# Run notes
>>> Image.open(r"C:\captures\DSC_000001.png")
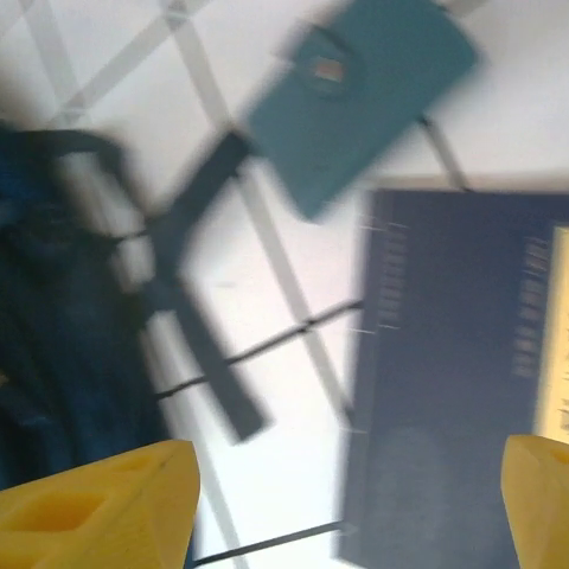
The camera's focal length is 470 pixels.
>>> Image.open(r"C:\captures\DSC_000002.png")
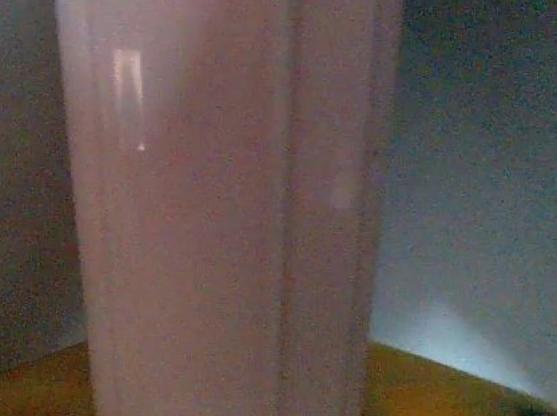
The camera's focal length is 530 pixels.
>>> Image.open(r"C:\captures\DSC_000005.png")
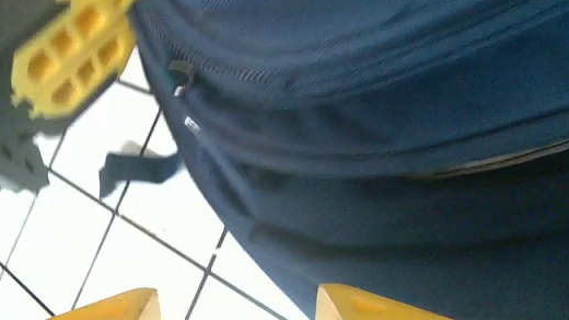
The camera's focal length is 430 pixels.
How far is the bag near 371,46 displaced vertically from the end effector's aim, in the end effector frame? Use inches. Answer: Up by 1.9 inches
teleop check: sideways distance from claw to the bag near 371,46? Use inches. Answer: Right by 1.2 inches
